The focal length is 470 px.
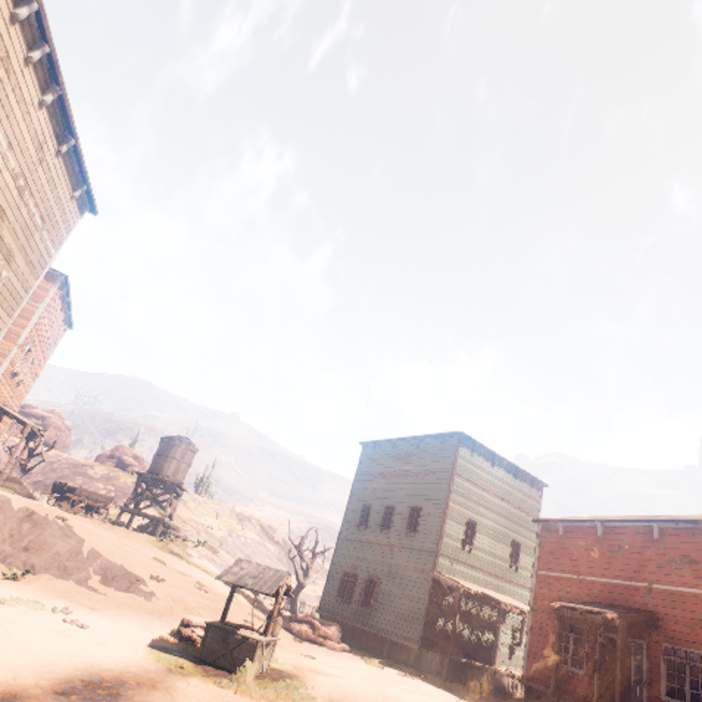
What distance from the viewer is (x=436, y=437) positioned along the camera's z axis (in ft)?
83.0

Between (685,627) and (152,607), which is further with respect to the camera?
(152,607)

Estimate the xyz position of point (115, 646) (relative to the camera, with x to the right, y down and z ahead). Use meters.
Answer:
(-5.08, 6.47, 9.98)

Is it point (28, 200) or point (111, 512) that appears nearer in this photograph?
point (28, 200)

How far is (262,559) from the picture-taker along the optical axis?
4461 cm

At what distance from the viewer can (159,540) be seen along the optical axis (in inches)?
1134

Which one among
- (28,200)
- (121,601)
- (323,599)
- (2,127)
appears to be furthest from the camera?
(323,599)

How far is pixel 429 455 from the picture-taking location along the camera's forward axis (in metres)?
25.1

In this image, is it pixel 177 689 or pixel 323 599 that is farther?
pixel 323 599

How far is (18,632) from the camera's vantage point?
9.08 meters

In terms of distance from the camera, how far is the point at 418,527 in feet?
75.6

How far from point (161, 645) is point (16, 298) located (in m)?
10.1

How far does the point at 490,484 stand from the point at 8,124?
23.8 meters

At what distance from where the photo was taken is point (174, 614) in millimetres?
15762

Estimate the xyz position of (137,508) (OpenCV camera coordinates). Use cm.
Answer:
(-1326, 1003, 2944)

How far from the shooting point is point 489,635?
22.2 metres

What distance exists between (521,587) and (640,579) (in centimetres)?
1082

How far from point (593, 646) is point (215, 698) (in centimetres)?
1364

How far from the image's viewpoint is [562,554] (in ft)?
59.1

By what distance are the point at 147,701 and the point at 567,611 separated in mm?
13128

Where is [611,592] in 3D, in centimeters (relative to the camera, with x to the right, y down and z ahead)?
(927, 860, 1565)

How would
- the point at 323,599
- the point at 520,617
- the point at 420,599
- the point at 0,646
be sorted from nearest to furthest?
the point at 0,646 < the point at 420,599 < the point at 520,617 < the point at 323,599

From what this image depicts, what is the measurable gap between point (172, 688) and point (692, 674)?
73.0 ft
